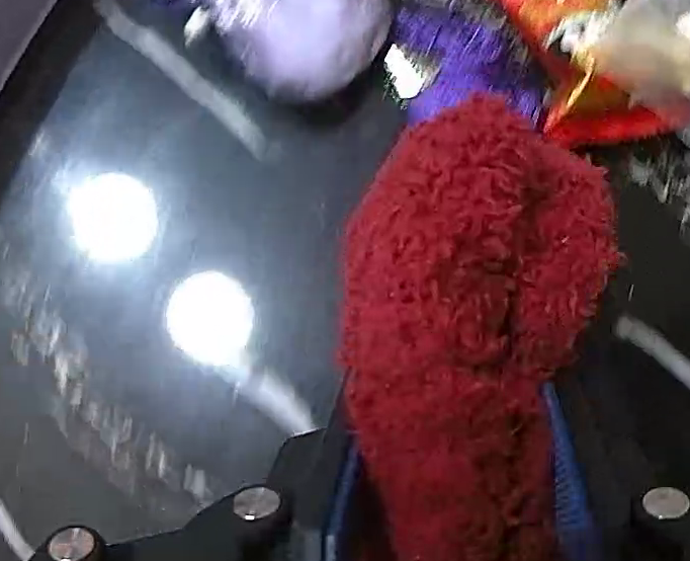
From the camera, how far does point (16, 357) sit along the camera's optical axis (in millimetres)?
184

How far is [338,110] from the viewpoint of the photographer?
200 millimetres

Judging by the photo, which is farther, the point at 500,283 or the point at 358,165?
the point at 358,165

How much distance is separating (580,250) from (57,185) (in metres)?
0.17

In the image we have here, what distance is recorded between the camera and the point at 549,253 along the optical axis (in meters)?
0.11

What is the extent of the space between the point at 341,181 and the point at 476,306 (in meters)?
0.10

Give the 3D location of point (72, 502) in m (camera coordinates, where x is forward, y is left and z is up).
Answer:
(0.174, 0.088, -0.070)

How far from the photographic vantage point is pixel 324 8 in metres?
0.17

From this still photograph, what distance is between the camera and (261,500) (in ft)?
0.28

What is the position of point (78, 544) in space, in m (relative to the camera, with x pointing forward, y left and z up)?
(0.074, 0.038, -0.036)

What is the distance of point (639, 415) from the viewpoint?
17.5cm

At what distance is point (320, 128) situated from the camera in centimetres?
19.8

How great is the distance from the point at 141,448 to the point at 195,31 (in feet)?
0.44

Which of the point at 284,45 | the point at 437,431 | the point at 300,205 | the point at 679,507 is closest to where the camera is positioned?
the point at 679,507

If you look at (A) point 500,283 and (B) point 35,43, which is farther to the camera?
(B) point 35,43

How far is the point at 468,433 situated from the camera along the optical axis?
9.2cm

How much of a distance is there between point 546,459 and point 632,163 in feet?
0.45

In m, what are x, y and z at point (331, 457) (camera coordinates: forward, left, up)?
(0.093, 0.003, -0.027)

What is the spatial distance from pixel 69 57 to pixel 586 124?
18.6 cm

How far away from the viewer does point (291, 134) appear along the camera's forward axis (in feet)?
0.65

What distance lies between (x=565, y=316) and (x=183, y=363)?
120 millimetres

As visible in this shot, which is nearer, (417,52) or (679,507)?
(679,507)

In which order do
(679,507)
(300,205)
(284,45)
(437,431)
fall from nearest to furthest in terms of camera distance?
1. (679,507)
2. (437,431)
3. (284,45)
4. (300,205)
